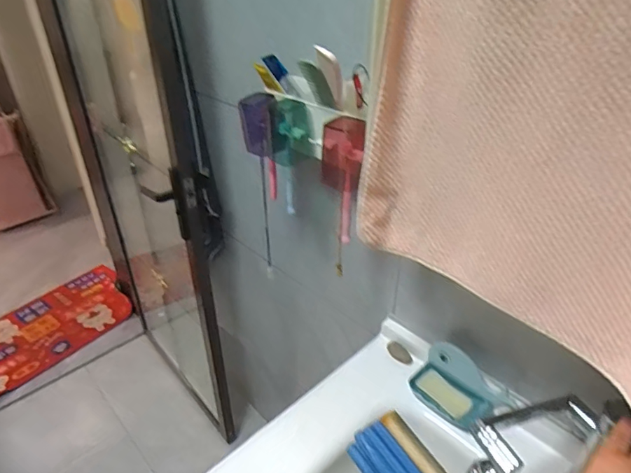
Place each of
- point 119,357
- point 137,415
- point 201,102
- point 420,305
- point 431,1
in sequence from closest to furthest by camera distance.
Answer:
point 431,1, point 420,305, point 201,102, point 137,415, point 119,357

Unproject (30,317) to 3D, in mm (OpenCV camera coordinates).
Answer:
(-1263, 358, 1974)

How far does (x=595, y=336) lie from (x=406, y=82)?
1.085 feet

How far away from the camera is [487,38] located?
425 millimetres

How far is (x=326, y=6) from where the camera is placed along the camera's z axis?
84.6 centimetres

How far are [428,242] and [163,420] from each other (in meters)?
1.39

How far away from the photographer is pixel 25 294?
2.26 meters

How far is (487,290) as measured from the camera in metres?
0.54

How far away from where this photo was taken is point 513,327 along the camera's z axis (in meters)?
0.76

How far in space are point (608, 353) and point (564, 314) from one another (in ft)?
0.17

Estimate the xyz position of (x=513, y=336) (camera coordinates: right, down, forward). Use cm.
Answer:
(32.7, 16.6, 75.5)

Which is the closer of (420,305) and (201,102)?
(420,305)

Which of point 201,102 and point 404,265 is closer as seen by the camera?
point 404,265

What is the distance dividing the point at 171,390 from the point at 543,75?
165.3cm

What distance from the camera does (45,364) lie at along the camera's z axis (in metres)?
1.74

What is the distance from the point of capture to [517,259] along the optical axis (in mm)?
491

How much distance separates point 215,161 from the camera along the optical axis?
118.5 centimetres

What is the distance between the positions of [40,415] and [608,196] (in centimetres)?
185.0

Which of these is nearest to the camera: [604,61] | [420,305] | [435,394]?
[604,61]

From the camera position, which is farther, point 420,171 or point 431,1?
point 420,171

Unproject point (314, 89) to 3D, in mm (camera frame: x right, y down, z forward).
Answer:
(-1, -226, 697)

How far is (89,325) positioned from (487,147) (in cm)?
194.5

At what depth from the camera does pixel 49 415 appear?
1.60 meters
